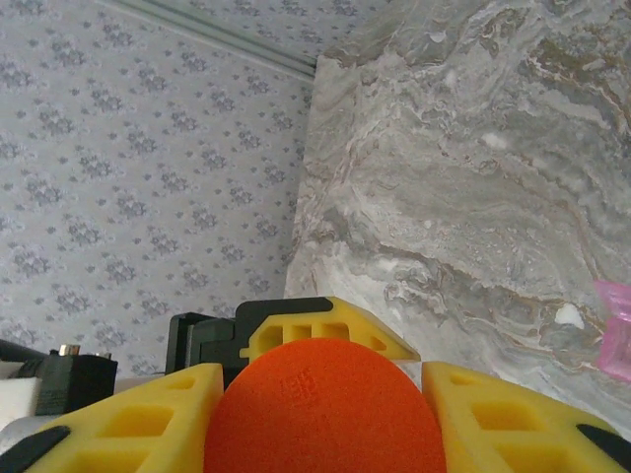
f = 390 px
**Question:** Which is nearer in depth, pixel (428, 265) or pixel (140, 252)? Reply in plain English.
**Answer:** Pixel (428, 265) is closer.

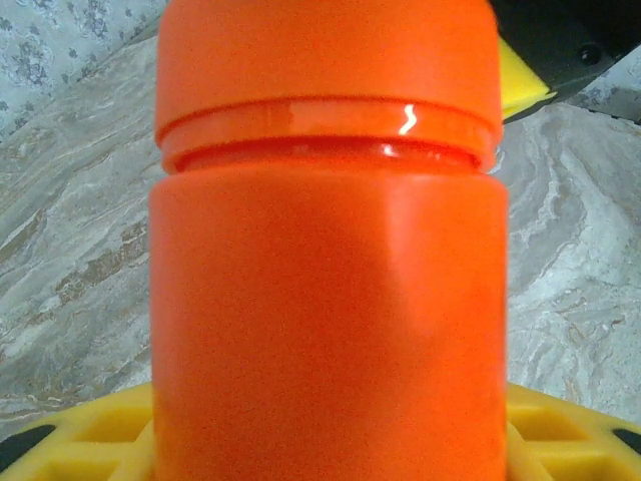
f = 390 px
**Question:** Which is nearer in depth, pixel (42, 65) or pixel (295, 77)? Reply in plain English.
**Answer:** Pixel (295, 77) is closer.

